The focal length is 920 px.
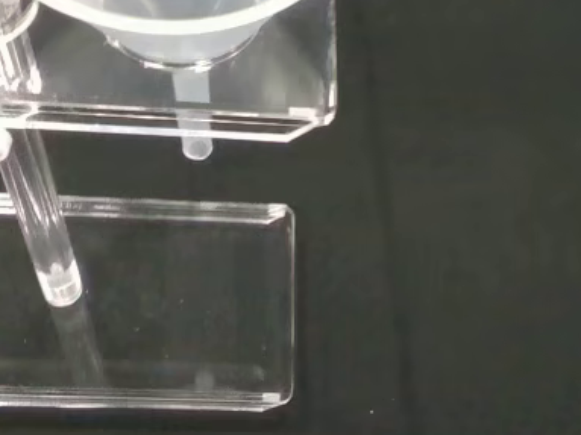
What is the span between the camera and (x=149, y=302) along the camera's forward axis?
0.41 meters

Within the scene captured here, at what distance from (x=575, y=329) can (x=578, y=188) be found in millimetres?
78

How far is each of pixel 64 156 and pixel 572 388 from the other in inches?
10.09

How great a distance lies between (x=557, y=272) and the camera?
1.422 ft

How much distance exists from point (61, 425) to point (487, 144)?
24.4 cm

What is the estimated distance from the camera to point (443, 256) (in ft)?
1.42

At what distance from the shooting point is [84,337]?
15.74 inches

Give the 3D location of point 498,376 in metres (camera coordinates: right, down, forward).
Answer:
(0.090, 0.069, 0.404)

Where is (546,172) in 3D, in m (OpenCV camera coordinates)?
(0.128, -0.023, 0.463)

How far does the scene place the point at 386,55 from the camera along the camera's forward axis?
1.630 ft

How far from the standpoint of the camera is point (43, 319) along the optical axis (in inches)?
15.87

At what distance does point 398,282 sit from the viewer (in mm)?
425

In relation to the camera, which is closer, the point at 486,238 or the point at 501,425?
the point at 501,425

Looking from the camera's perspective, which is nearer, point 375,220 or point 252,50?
point 252,50

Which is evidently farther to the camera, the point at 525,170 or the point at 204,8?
the point at 525,170

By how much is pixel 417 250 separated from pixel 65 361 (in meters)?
0.17

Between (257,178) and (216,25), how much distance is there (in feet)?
0.80

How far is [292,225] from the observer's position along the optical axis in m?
0.44

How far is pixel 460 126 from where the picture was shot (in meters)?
0.47

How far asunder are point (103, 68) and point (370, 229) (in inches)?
8.61

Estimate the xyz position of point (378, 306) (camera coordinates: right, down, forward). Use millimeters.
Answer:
(39, 40, 418)

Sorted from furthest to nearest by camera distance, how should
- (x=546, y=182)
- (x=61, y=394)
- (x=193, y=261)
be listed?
(x=546, y=182) > (x=193, y=261) > (x=61, y=394)

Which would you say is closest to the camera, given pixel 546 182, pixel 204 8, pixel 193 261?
pixel 204 8
